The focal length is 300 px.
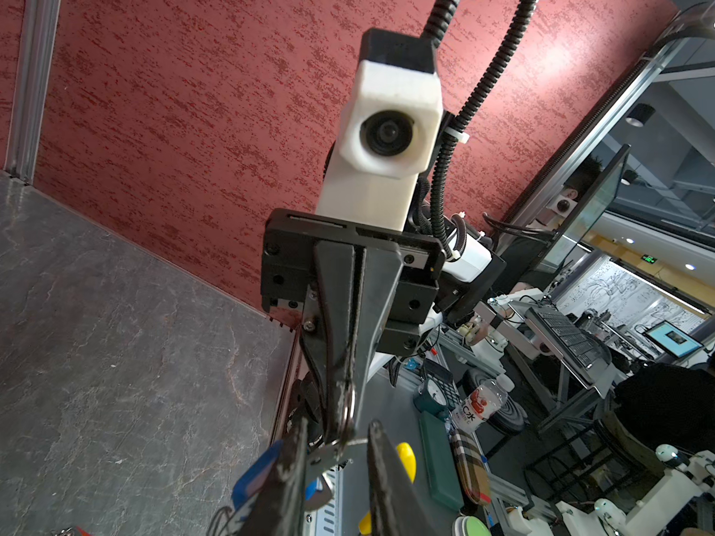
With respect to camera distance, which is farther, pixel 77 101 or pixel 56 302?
pixel 77 101

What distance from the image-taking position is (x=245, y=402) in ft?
1.754

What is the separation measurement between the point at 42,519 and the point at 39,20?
0.763 meters

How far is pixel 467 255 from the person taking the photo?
0.389 metres

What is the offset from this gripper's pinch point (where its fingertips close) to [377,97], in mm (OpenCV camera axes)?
(14, -104, 7)

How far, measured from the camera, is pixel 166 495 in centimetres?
37.0

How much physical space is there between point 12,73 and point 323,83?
23.72 inches

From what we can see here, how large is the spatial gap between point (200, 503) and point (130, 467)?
0.328ft

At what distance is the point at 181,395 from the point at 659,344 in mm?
3825

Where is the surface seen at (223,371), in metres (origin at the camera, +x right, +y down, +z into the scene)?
(-0.254, 0.182, 0.552)

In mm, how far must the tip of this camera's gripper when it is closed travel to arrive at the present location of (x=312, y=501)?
60

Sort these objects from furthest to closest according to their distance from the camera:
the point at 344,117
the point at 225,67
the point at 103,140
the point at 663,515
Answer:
1. the point at 663,515
2. the point at 103,140
3. the point at 225,67
4. the point at 344,117

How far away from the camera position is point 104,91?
1.940ft

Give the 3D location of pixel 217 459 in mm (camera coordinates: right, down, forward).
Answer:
(-210, 267, 437)

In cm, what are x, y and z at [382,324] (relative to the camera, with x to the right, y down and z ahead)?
(1.0, 2.3, 13.4)

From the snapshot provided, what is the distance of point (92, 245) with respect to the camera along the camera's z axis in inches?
22.90

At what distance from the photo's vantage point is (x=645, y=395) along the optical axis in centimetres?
209.5

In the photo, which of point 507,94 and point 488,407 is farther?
point 488,407

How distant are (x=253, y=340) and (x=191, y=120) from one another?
0.464 m

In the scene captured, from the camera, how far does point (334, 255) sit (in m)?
0.144

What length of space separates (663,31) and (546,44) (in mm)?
203

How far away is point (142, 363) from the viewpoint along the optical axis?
472 mm

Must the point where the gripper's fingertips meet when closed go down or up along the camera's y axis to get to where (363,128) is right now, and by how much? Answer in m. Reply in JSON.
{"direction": "up", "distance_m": 0.098}

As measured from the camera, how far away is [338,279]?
137 mm

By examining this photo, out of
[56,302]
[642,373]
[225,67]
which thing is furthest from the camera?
[642,373]

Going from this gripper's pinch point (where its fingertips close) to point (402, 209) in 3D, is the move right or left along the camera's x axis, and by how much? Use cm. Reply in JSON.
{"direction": "right", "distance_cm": 3.0}

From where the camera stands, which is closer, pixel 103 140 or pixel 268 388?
pixel 268 388
